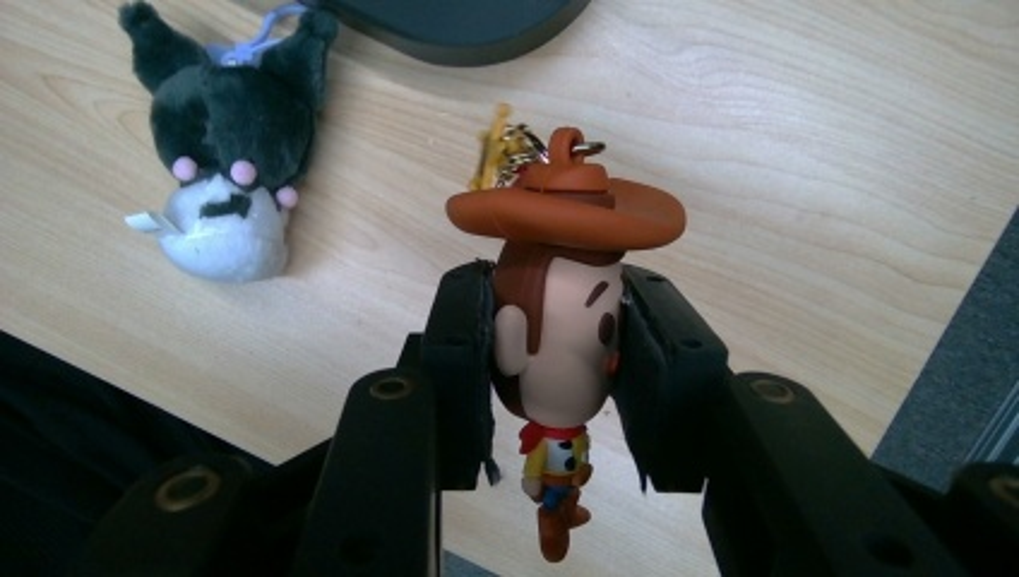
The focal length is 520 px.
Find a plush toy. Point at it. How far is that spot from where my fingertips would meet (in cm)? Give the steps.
Where the fingertips would meet: pixel (549, 318), depth ~ 11.2 cm
Plush toy: pixel (239, 94), depth ~ 22.5 cm
Ahead = object depth - fingertip depth = 22.5 - 11.2 = 11.3 cm
Right of the fingertips ~ -12.5 cm
Down from the fingertips ~ -9.0 cm
Distance = sqrt(ahead**2 + right**2 + down**2) = sqrt(11.3**2 + (-12.5)**2 + (-9.0)**2) = 19.1 cm
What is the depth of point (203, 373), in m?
0.285
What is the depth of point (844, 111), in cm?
25.1
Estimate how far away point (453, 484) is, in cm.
8.2
